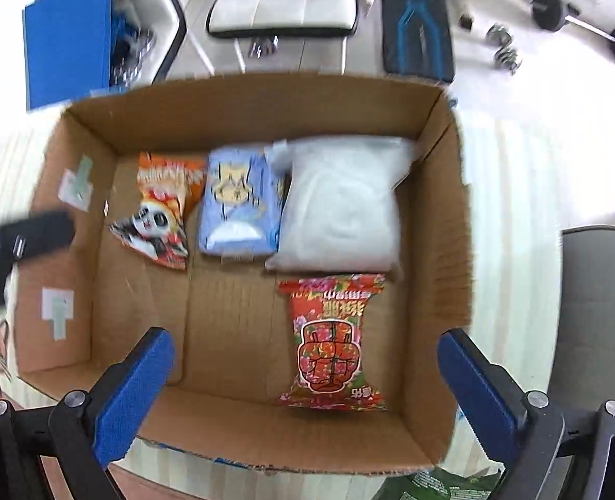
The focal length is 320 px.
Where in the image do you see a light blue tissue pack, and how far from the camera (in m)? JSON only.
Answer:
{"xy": [238, 209], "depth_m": 0.258}

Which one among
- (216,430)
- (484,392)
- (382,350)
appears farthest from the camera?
(382,350)

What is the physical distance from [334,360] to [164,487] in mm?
221

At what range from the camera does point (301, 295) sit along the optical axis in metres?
0.252

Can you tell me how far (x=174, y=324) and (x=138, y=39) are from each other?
882 millimetres

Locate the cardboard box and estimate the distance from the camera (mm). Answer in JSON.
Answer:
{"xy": [457, 209], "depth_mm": 194}

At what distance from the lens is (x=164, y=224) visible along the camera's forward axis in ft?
0.838

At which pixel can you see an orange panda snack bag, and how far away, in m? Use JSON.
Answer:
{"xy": [158, 209], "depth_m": 0.257}

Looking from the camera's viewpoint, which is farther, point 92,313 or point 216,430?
point 92,313

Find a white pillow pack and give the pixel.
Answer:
(344, 209)

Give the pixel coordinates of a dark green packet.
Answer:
(431, 493)

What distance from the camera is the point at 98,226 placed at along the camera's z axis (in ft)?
0.878

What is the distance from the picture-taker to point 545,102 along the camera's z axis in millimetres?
1041

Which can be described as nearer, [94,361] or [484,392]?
[484,392]

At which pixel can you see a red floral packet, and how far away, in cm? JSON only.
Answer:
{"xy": [333, 343], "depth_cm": 24.2}

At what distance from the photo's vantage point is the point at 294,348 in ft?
0.827

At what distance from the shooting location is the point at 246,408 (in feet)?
0.786

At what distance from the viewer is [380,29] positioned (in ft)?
3.609

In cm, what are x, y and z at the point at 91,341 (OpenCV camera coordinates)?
(-21.9, 9.5, 26.1)

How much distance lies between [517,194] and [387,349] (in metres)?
0.193

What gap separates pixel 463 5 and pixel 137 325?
1818 millimetres

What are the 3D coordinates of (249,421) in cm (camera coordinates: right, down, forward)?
(-4.4, 13.2, 21.9)

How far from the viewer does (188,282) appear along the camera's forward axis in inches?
10.27
